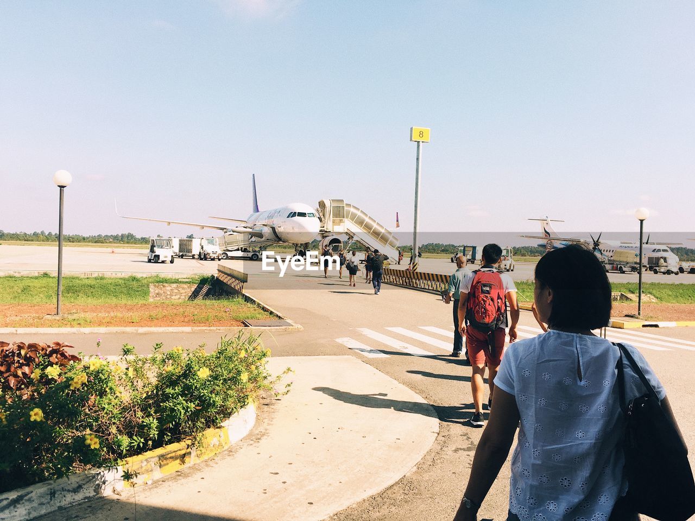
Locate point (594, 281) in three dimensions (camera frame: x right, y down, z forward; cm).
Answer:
(93, 8, 202)

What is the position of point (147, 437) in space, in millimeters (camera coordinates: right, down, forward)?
(-1664, 1474, 4484)

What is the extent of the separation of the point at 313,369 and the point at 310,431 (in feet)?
9.40

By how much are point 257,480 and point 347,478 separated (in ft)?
2.43

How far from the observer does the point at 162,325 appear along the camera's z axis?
12594mm

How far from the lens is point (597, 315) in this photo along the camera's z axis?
201cm

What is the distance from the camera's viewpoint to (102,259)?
48812 millimetres

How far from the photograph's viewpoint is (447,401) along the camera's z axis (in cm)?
698

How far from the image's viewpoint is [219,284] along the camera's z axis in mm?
28266

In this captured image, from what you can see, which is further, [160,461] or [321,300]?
[321,300]

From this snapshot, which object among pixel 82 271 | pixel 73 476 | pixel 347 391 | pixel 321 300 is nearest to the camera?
pixel 73 476

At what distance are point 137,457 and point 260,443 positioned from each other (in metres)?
1.25

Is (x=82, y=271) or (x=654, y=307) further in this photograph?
(x=82, y=271)

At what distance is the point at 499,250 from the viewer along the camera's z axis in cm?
595

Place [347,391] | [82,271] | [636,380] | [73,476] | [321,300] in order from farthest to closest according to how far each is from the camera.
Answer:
[82,271], [321,300], [347,391], [73,476], [636,380]

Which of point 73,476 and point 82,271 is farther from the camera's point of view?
point 82,271

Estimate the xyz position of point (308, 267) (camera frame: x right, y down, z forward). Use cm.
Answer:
(-291, 50, 3969)

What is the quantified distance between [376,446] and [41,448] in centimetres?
287

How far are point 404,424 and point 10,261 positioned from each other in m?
42.4

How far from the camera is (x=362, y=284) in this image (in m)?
27.4

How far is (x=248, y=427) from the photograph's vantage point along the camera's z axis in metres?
5.52

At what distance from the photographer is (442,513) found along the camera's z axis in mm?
3945

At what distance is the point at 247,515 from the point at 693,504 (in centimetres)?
292
